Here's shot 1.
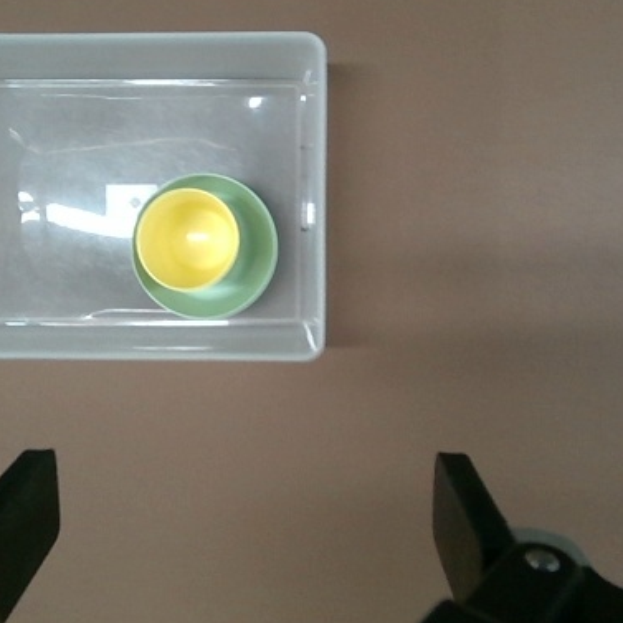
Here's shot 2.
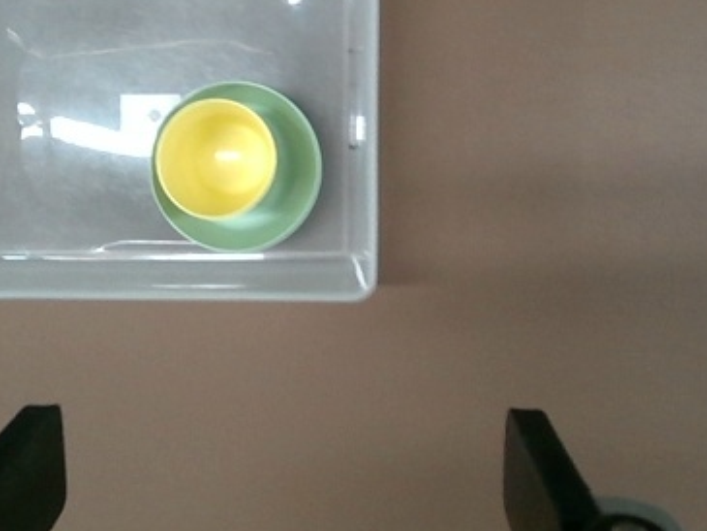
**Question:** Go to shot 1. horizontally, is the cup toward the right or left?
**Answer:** left

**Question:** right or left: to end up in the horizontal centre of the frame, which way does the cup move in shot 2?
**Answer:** right

